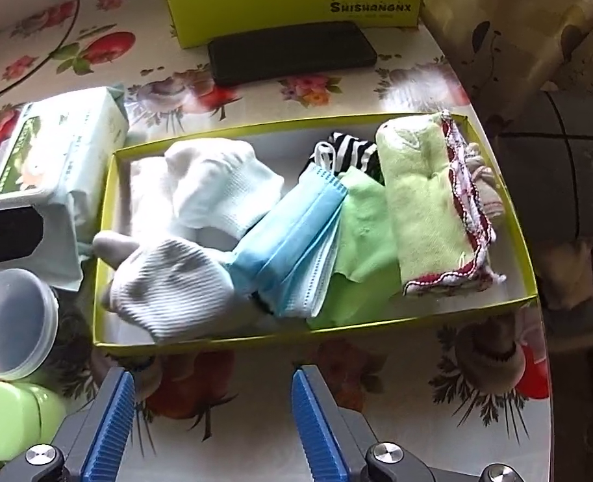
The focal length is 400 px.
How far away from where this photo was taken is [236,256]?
0.624ft

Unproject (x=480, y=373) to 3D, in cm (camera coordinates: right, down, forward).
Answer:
(12.7, 8.3, 23.7)

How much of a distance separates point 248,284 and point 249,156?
0.337ft

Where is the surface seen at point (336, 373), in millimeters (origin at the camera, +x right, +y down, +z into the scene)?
(27, 81, 238)

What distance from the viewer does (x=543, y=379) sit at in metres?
0.23

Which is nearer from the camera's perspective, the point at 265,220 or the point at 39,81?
the point at 265,220

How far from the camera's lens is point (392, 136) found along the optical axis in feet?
0.78

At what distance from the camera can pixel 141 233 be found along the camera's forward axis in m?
0.25

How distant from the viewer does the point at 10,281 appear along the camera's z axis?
200mm

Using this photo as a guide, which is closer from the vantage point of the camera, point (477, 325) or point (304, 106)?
point (477, 325)

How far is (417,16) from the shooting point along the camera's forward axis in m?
0.40

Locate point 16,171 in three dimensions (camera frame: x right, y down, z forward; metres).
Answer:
(-0.196, -0.055, 0.232)

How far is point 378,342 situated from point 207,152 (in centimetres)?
16.4

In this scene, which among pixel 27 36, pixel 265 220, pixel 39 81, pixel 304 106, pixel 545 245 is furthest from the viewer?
pixel 545 245

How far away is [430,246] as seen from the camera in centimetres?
20.3

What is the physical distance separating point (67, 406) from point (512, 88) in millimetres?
555

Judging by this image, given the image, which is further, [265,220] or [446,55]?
[446,55]

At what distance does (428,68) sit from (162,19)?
12.55 inches

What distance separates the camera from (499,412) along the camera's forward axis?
0.735 ft

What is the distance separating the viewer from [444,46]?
414 millimetres

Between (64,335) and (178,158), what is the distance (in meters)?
0.15

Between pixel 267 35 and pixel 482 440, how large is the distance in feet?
1.33

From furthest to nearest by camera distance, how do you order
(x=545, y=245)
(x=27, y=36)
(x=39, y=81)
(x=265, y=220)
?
(x=545, y=245) > (x=27, y=36) > (x=39, y=81) > (x=265, y=220)
